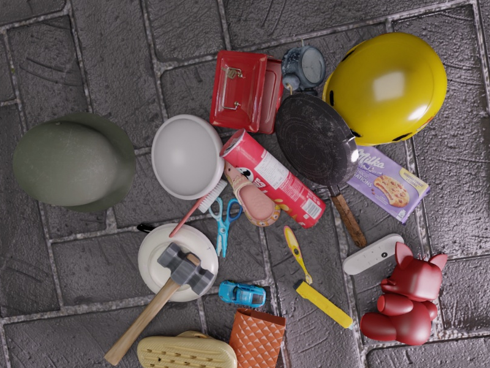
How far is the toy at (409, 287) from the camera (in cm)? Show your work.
Edges: (404, 243), (379, 340)
Real size across the view ≈ 19.9 cm
Size in pixels = √((404 − 379)² + (340 − 243)²) = 100 px
Focal length ≈ 560 px
Distance from the camera = focal length × real size / size in pixels = 560 × 19.9 / 100 = 111.4 cm
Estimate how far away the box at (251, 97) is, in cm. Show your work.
Edges: (258, 53), (248, 132)
Real size across the view ≈ 16.3 cm
Size in pixels = √((258 − 248)² + (132 − 53)²) = 80 px
Distance from the camera = focal length × real size / size in pixels = 560 × 16.3 / 80 = 114.1 cm
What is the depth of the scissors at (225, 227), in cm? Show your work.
Edges: (237, 200), (217, 253)
Real size across the view ≈ 12.4 cm
Size in pixels = √((237 − 217)² + (253 − 200)²) = 57 px
Distance from the camera = focal length × real size / size in pixels = 560 × 12.4 / 57 = 121.8 cm
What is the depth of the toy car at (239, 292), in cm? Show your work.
Edges: (218, 290), (266, 298)
Real size across the view ≈ 10.4 cm
Size in pixels = √((266 − 218)² + (298 − 290)²) = 49 px
Distance from the camera = focal length × real size / size in pixels = 560 × 10.4 / 49 = 118.9 cm
